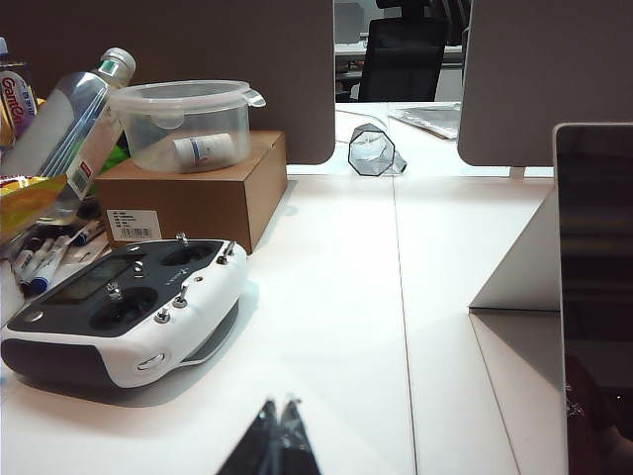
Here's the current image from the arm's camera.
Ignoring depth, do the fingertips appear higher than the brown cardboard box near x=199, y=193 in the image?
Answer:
No.
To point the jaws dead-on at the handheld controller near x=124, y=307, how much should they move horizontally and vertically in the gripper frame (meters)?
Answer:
You'd move 0.150 meters left and 0.110 meters down.
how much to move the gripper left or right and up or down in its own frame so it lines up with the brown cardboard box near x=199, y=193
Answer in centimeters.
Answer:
It's 14.3 centimeters left and 8.7 centimeters down.
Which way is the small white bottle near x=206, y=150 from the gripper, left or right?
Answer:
Left.
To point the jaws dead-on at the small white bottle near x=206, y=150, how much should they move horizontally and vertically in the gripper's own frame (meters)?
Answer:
It's 0.139 meters left and 0.048 meters down in the gripper's frame.
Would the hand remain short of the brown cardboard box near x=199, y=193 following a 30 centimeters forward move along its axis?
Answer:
yes
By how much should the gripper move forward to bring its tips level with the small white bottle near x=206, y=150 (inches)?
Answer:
15.9 inches or so.
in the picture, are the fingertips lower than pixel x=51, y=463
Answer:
No.
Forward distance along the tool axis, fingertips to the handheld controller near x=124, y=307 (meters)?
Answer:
0.193 meters from the fingertips.
